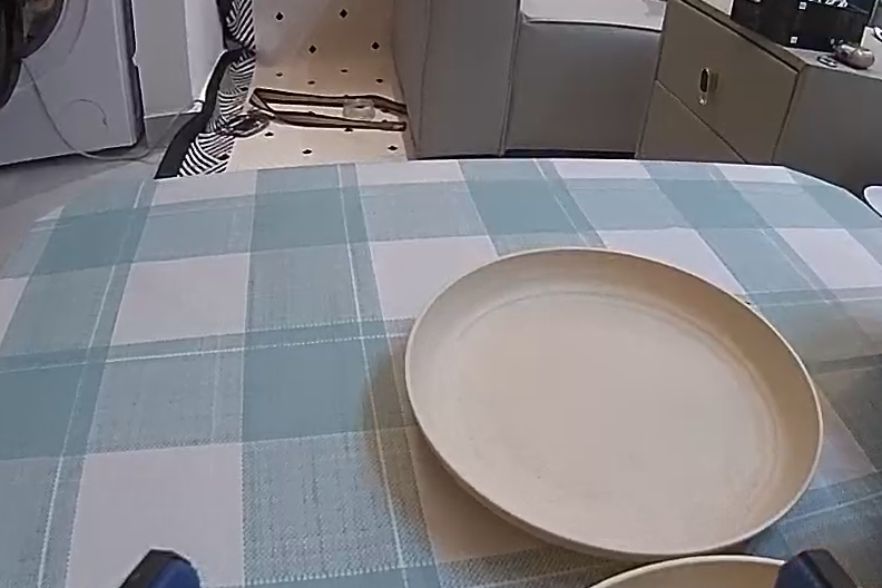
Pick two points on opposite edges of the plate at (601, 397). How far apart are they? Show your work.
True span ≈ 19.2 cm
Edges: (407, 352), (818, 455)
Span in pixels = sqrt((818 - 407)^2 + (455 - 352)^2) = 424 px
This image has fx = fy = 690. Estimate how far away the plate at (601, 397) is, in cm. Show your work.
Distance = focal length * true span / span in pixels = 690 * 19.2 / 424 = 31.2 cm
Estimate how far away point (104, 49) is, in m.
1.24
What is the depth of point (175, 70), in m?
1.37
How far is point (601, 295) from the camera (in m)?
0.37
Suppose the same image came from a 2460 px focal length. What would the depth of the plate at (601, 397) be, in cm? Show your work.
Distance = focal length * true span / span in pixels = 2460 * 19.2 / 424 = 111.4 cm
